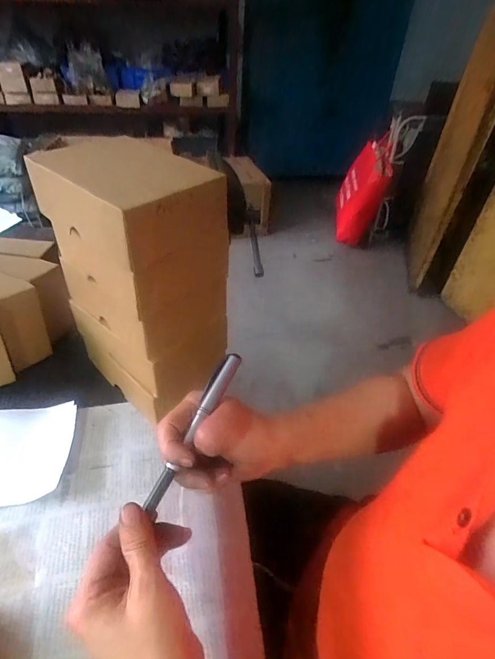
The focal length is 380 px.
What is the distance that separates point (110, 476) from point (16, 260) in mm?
324

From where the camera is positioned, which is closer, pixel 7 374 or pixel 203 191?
pixel 203 191

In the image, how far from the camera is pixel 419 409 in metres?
0.398

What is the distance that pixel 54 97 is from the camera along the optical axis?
1.818 meters

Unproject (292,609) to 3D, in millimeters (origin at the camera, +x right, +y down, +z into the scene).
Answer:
(55, 346, 467)

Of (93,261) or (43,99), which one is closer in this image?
(93,261)

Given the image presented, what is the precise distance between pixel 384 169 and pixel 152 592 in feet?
6.725

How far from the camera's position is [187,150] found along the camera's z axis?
2112 mm

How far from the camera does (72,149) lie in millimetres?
374

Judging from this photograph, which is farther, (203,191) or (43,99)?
(43,99)

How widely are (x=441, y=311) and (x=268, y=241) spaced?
1217 millimetres

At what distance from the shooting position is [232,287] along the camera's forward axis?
159.3cm

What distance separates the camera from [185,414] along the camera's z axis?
0.302 m

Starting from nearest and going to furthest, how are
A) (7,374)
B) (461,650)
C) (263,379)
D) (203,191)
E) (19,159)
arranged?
(461,650)
(203,191)
(7,374)
(263,379)
(19,159)

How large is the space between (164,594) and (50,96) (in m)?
2.219

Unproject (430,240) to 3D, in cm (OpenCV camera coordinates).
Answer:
(87.3, -42.8, 180.5)

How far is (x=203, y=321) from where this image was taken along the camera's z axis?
443 millimetres

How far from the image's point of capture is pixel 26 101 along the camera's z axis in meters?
1.828

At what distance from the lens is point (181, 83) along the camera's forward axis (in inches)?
75.43

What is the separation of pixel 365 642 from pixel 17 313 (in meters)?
0.484

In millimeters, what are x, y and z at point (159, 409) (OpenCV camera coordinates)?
(-103, 94, 444)

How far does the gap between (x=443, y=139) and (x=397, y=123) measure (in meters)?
0.259

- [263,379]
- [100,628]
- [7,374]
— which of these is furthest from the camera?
[263,379]
